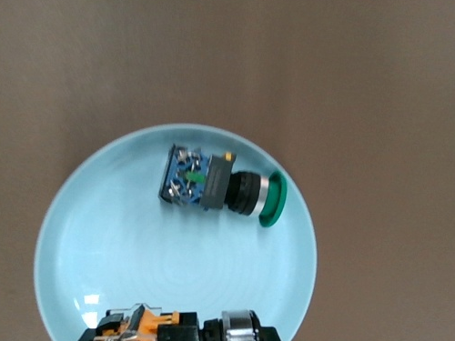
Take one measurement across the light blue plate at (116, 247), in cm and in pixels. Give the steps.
True span ≈ 17.7 cm
Edge pixels: (37, 243), (313, 231)
Span in pixels = √((313 - 37)² + (243 - 231)²) = 276 px
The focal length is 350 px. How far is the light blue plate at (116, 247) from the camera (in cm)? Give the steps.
Depth = focal length · true span / span in pixels = 350 · 17.7 / 276 = 22.4 cm
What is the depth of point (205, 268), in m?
0.25
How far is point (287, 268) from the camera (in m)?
0.26
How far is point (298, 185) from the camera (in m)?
0.26
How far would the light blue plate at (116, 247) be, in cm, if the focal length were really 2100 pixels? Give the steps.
Depth = focal length · true span / span in pixels = 2100 · 17.7 / 276 = 134.7 cm
